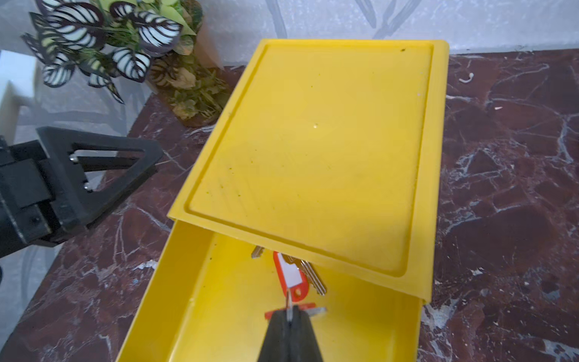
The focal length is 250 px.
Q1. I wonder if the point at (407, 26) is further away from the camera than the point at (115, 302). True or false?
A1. True

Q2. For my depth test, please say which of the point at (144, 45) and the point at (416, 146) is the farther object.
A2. The point at (144, 45)

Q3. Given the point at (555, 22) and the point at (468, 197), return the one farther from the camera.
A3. The point at (555, 22)

